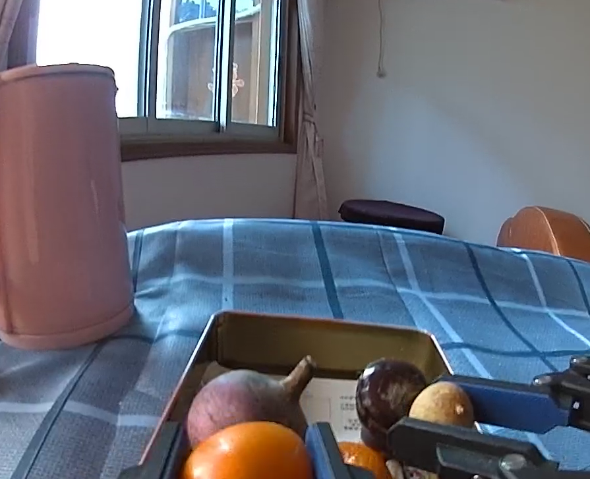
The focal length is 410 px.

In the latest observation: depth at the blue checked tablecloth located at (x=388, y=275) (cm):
44.7
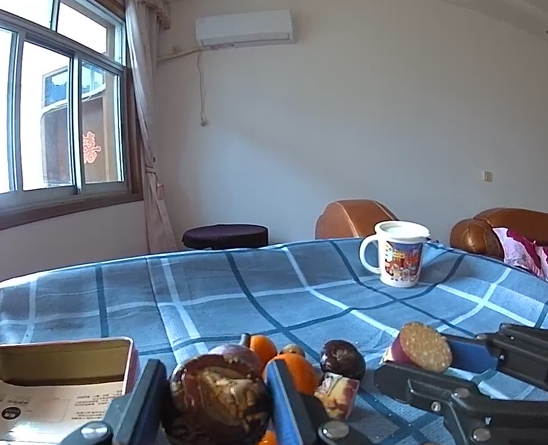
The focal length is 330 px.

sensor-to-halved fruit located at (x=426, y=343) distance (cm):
15.0
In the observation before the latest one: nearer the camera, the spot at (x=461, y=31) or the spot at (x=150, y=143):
spot at (x=150, y=143)
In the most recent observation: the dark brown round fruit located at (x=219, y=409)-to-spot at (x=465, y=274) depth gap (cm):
41.8
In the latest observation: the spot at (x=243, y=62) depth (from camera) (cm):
253.2
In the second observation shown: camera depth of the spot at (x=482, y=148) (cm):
252.5
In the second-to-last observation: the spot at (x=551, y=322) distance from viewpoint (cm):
42.7
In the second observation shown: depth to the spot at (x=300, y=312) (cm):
42.5
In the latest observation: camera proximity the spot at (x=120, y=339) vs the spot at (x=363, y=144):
spot at (x=120, y=339)
